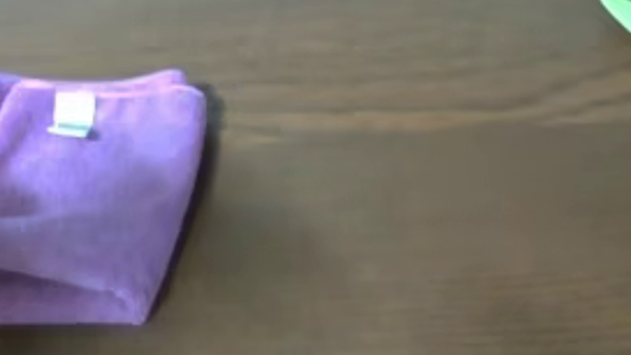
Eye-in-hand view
In this picture, how far from the camera is point [256, 216] (cm)? 41.8 centimetres
In this picture, how far from the camera is point [423, 100] (cm)? 45.2 centimetres
In this picture, how far from the camera is point [68, 272] (cm)? 38.6 centimetres
In this picture, how far from the camera is point [151, 207] (cm)? 40.9 centimetres
